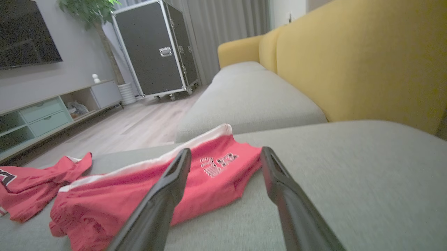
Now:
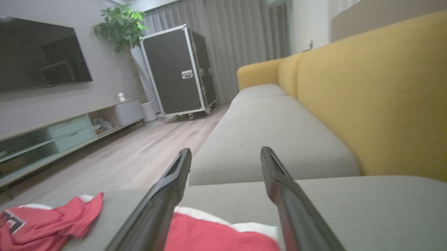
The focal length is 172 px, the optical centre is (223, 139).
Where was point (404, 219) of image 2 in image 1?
[357, 142]
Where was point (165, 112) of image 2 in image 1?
[145, 93]
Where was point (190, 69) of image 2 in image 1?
[169, 47]
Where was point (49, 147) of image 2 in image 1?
[23, 132]
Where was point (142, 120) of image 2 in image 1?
[120, 102]
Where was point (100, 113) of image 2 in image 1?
[73, 96]
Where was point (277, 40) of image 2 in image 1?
[257, 17]
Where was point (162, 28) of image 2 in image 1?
[135, 1]
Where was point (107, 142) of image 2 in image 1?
[85, 126]
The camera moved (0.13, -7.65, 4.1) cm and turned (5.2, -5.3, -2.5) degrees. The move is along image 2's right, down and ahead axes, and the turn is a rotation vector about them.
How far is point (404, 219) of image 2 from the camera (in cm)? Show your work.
In image 1: (357, 142)
Lens distortion: too large to triangulate
Depth ≈ 24.3 cm
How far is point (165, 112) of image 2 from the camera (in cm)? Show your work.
In image 1: (145, 93)
Lens distortion: small
Corrected for the turn = (145, 93) rotated by (-5.2, 5.3, 2.5) degrees = (166, 108)
Parallax in y = 108 - 112 = -4 px, too small to triangulate
Depth ≈ 279.7 cm
